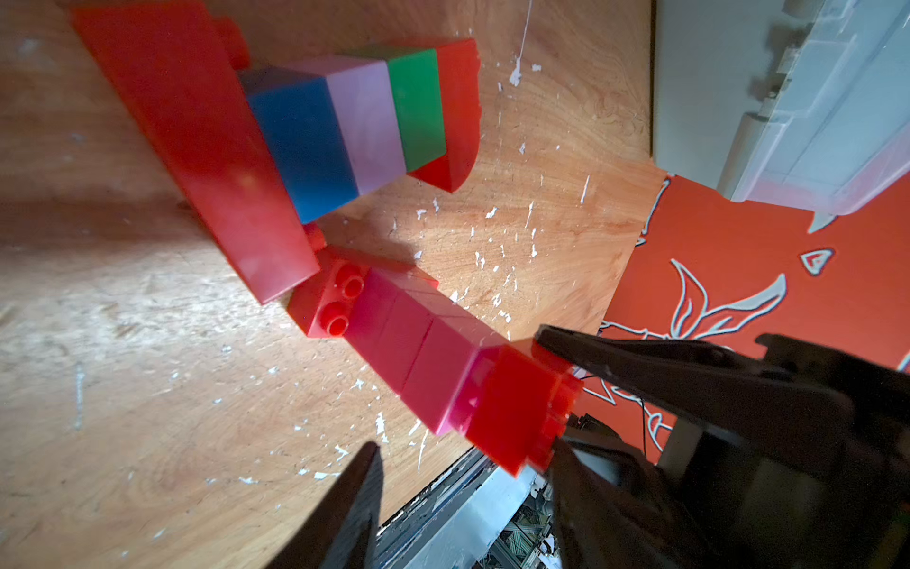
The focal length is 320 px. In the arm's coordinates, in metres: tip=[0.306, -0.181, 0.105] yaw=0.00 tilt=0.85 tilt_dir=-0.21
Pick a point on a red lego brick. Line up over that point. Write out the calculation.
Red lego brick: at (447, 172)
Spot straight below the gripper: (418, 415)
Gap right in the image ≈ 0.054 m
Gap up in the image ≈ 0.053 m
Image right, in the arm's axes = (cos(yaw), sin(yaw)) = (cos(0.00), sin(0.00)) = (1.000, 0.000)
Image up, in the arm's axes = (-sin(yaw), cos(yaw)) = (0.000, 1.000)
Move = gap right × image right + gap up × image up = 0.054 × (1.000, 0.000) + 0.053 × (0.000, 1.000) = (0.054, 0.053) m
Goal = tip + move = (0.306, -0.181) + (0.054, 0.053) = (0.360, -0.128) m
Distance to move = √(0.054² + 0.053²) = 0.076 m
Lined up before moving (within 0.02 m)? 0.076 ≥ 0.02, so no
